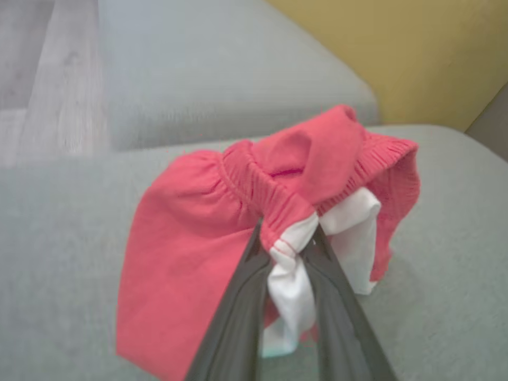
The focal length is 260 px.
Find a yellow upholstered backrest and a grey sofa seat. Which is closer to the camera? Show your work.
Yellow upholstered backrest: at (436, 52), depth ≈ 53.2 cm
Grey sofa seat: at (219, 73), depth ≈ 45.9 cm
Compare the depths: 45.9 < 53.2
Answer: grey sofa seat
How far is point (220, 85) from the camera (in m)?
0.442
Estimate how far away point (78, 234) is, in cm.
18.9
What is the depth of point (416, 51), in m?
0.560
